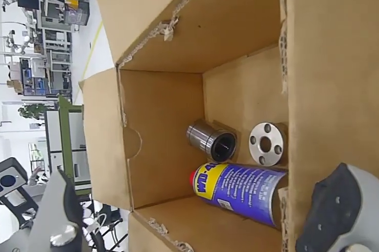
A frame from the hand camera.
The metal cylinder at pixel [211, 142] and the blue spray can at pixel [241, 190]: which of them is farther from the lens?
metal cylinder

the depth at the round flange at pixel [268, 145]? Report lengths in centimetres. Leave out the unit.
31.8

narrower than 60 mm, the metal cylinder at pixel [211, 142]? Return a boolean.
True

